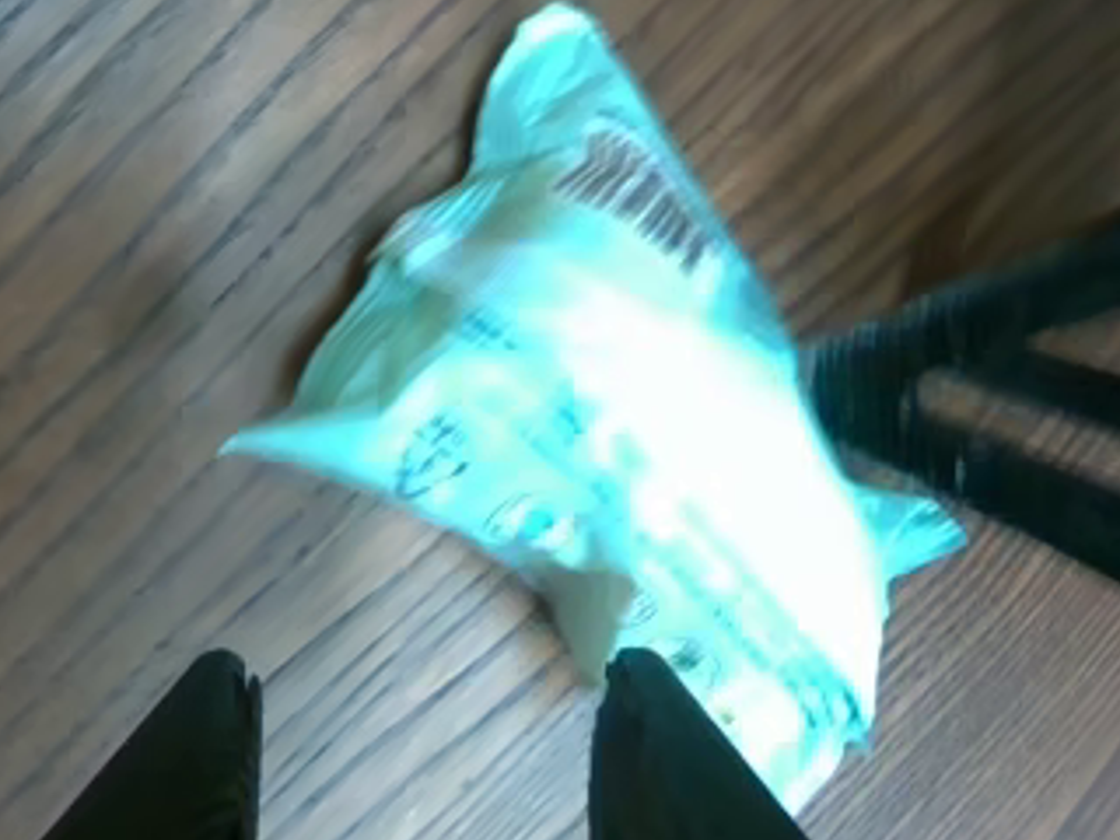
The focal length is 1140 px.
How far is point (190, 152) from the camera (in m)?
0.167
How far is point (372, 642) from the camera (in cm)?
18.7
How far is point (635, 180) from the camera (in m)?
0.165
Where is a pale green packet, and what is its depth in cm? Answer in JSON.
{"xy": [551, 376], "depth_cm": 15.1}
